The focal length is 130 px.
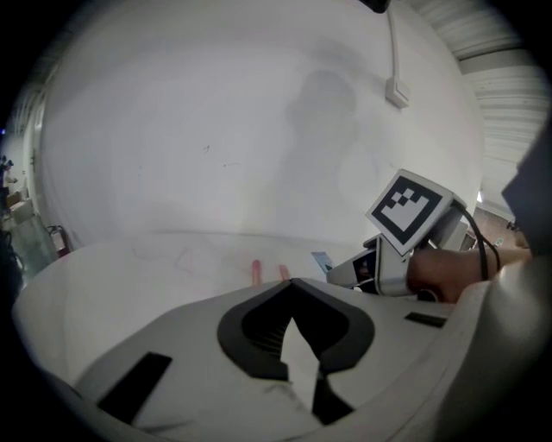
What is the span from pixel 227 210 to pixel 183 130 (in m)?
0.241

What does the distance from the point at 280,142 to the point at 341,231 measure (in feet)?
1.109

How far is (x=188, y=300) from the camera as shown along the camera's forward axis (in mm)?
140

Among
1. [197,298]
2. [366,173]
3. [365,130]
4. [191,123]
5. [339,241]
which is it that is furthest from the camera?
[339,241]

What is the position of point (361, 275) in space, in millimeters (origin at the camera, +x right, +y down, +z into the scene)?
(91, 66, 125)

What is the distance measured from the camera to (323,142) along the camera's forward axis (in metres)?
0.311

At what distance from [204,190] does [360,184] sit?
1.493ft

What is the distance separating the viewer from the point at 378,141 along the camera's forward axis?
1.009ft

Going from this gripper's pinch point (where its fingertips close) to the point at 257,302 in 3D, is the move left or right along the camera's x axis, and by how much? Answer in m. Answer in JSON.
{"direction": "left", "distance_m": 0.022}

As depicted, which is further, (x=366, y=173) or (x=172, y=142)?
(x=366, y=173)

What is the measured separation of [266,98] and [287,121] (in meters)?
0.078

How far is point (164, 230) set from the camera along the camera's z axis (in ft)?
1.015

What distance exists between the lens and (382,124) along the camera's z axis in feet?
0.935

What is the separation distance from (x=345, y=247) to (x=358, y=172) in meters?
0.257

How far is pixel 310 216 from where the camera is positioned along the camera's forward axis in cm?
38.6

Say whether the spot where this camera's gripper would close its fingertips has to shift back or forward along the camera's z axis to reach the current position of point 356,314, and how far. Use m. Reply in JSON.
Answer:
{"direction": "back", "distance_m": 0.059}

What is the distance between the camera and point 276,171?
330 mm

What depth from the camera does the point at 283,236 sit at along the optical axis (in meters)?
0.387

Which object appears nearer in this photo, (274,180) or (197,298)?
(197,298)

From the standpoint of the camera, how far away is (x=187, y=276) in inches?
6.89

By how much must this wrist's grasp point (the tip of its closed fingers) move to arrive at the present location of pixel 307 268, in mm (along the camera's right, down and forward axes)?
(52, 63, 170)

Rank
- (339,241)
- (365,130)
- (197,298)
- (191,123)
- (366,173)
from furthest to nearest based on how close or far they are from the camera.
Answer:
(339,241) > (366,173) > (365,130) > (191,123) > (197,298)

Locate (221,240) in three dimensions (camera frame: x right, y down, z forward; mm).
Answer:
(-144, 55, 295)

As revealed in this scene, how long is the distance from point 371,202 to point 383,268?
1.294 feet

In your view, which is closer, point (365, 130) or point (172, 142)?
point (172, 142)

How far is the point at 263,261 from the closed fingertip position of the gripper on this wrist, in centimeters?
17.1

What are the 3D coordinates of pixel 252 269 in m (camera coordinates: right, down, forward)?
(-0.056, 0.101, 0.237)
